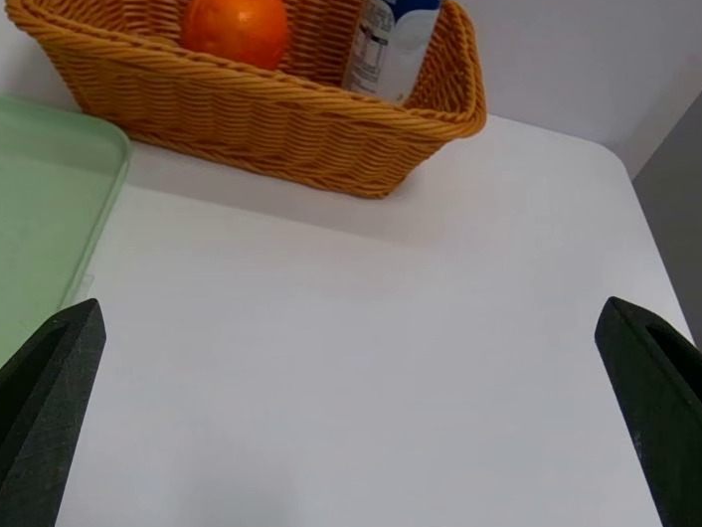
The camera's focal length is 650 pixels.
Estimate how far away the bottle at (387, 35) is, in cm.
42.1
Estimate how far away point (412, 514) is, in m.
0.316
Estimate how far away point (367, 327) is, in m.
0.385
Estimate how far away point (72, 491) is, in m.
0.287
